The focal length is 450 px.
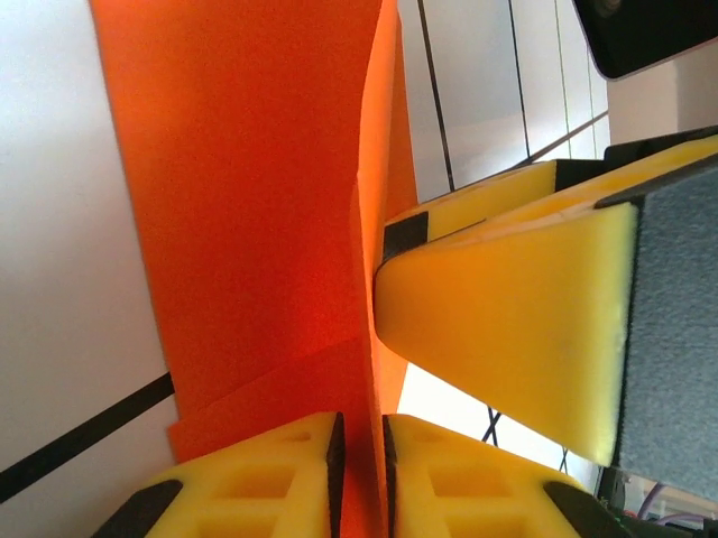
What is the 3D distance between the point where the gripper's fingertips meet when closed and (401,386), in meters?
0.04

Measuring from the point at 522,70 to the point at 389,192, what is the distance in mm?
153

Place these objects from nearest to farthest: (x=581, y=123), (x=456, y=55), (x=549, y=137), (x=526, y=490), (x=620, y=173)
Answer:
(x=526, y=490)
(x=620, y=173)
(x=456, y=55)
(x=549, y=137)
(x=581, y=123)

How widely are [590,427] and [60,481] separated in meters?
0.08

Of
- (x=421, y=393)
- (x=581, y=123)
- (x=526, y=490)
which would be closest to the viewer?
(x=526, y=490)

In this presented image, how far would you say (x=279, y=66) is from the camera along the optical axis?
3.88 inches

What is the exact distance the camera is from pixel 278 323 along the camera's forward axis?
97 mm

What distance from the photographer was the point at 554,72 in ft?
0.95

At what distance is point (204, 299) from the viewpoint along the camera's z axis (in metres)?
0.08

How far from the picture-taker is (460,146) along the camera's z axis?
0.571 feet

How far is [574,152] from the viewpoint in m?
0.33

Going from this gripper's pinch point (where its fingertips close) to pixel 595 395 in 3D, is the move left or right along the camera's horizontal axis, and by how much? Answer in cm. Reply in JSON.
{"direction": "right", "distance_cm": 3.0}

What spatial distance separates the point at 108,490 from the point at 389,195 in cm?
9.9

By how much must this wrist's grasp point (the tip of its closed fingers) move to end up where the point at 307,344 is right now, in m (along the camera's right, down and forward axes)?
(-0.013, -0.017, 0.008)

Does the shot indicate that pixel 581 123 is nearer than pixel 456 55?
No

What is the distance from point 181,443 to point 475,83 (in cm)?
17.4

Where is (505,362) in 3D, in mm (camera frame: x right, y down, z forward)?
(22, 13, 64)

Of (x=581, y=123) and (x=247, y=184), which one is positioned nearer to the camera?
(x=247, y=184)

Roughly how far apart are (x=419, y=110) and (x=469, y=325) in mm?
102

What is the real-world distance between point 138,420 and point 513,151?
0.21m

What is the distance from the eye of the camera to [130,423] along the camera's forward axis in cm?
7.3

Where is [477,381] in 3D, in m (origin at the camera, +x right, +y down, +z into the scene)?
(0.018, 0.017, 0.068)

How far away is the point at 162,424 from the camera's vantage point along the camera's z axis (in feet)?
0.25

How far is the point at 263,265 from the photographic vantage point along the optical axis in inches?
3.73

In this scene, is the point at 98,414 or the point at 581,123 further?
the point at 581,123

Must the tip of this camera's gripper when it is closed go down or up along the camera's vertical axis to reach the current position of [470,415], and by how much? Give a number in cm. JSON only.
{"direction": "down", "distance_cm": 2.4}

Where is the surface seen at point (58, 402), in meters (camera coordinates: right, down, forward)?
(-0.044, 0.019, 0.065)
